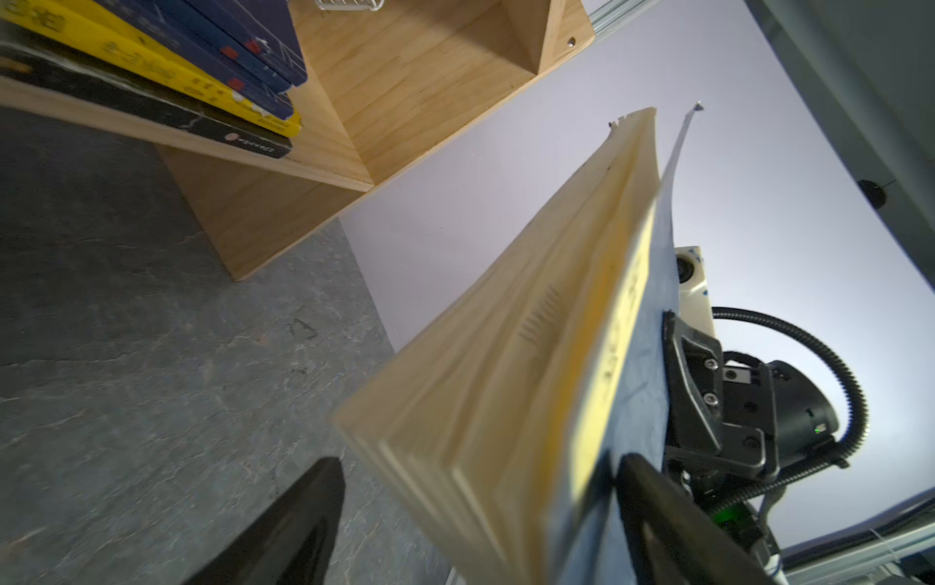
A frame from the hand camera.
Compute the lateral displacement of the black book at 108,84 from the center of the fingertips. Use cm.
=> Maybe 12.5 centimetres left.
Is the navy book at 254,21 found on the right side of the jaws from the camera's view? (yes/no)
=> No
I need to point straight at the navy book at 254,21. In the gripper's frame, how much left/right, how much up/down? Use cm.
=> Aligning the claw with the navy book at 254,21 in the gripper frame takes 9.3 centimetres left and 12.1 centimetres up.
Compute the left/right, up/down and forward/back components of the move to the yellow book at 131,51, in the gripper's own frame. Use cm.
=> You'd move 11.7 centimetres left, 10.5 centimetres up and 7.6 centimetres forward.
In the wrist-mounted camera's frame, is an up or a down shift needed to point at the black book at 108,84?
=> Go up.
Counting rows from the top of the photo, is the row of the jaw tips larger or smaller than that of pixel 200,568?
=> The row number is smaller for the jaw tips.
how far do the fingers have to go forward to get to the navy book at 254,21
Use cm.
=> Still 11.7 centimetres.
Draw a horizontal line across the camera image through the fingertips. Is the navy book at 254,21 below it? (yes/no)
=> No.
